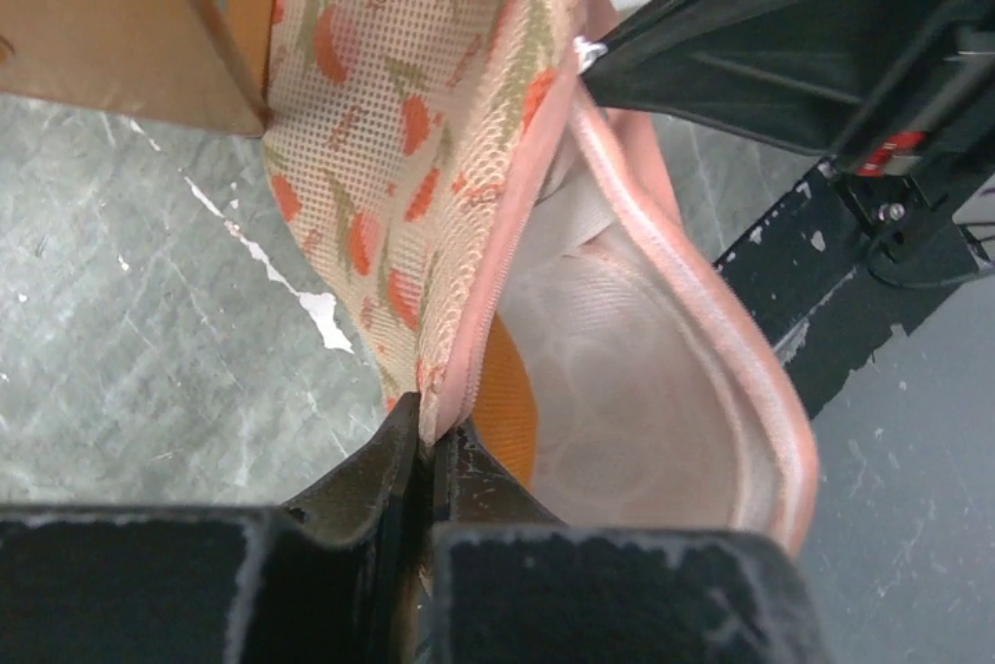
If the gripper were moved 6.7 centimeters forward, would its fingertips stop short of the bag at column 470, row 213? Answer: No.
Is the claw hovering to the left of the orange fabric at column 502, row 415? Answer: Yes.
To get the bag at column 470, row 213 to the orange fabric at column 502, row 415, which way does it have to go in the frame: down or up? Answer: down
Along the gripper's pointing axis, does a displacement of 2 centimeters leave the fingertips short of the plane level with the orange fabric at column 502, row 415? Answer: Yes.
